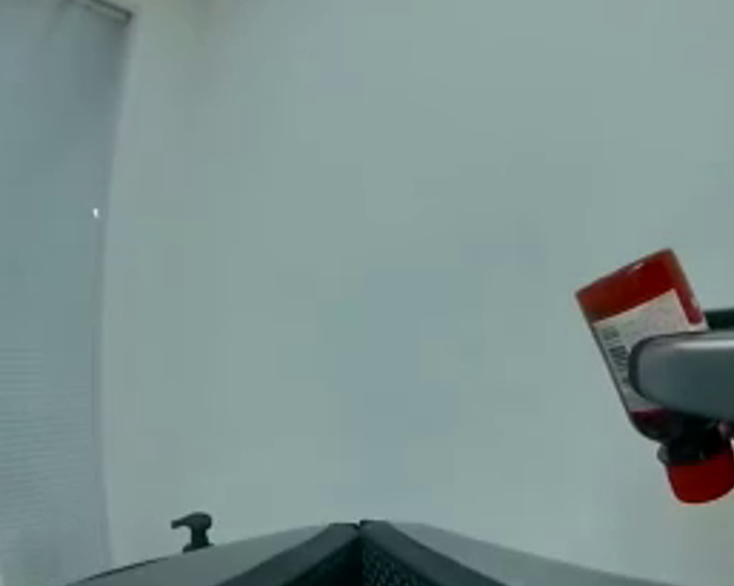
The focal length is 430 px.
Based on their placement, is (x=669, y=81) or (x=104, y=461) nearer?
(x=669, y=81)

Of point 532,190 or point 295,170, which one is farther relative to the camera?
point 295,170

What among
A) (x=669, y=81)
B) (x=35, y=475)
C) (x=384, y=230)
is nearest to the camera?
(x=669, y=81)

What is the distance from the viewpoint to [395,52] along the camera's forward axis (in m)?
0.943

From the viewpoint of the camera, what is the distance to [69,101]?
1.175 meters

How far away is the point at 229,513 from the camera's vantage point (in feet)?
3.763

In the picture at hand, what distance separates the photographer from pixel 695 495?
142mm

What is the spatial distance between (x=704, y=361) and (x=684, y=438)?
0.046 metres

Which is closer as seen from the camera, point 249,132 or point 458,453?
point 458,453

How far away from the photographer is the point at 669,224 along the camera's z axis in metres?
0.591

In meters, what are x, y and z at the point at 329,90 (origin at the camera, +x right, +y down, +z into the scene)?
(-0.096, -0.530, 1.062)

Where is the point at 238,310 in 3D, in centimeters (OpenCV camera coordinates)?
(-36.5, 4.8, 119.5)

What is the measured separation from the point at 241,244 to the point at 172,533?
1.045m

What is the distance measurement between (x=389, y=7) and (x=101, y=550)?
1.827 metres

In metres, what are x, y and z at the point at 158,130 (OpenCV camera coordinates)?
(-0.745, -0.587, 1.406)

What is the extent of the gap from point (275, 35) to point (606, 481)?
1.443 meters

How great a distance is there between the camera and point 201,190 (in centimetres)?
137.1

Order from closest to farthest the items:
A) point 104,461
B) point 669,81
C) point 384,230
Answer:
point 669,81
point 384,230
point 104,461

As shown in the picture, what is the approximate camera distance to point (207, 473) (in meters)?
1.232

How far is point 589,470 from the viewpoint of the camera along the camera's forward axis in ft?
2.065

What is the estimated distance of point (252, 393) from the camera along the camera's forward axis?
1.131m

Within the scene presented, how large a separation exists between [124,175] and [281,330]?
2.622 feet

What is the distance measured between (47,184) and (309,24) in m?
0.931
